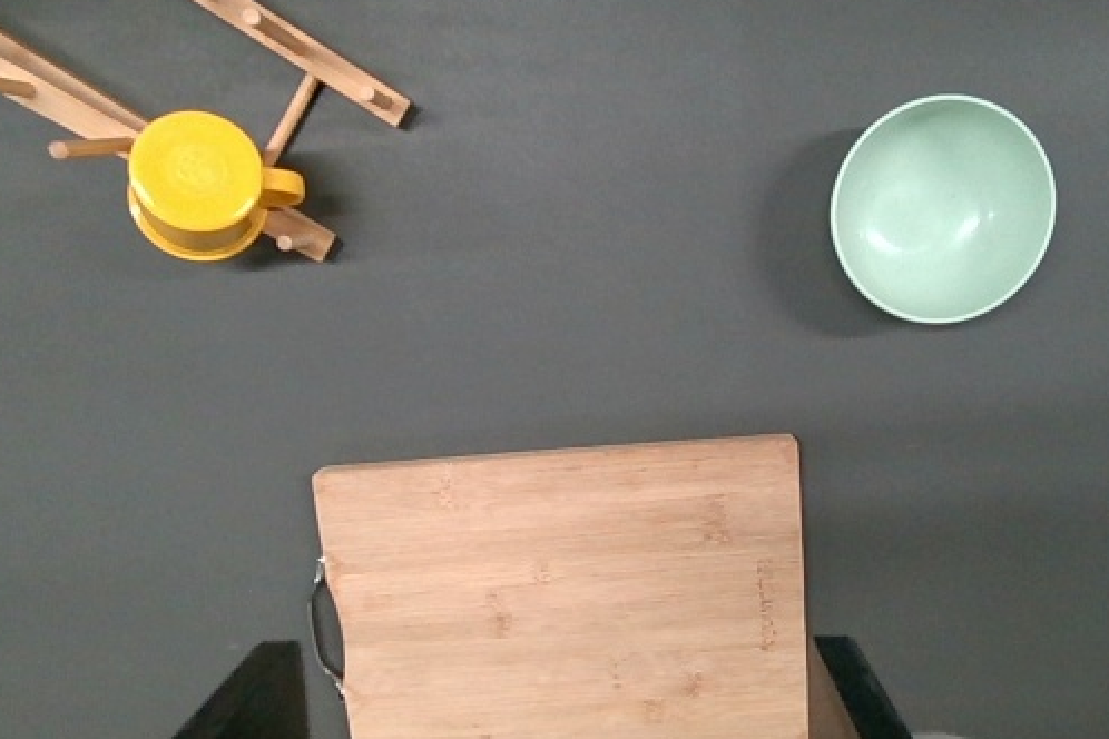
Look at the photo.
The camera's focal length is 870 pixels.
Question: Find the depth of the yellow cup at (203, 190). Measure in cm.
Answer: About 46.4 cm.

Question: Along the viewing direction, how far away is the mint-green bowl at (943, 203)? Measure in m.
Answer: About 0.553 m.

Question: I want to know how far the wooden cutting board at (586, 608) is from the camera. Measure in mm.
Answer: About 602 mm.

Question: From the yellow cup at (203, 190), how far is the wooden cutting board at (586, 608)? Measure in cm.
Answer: About 36.0 cm.

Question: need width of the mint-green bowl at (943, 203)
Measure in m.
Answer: About 0.132 m.

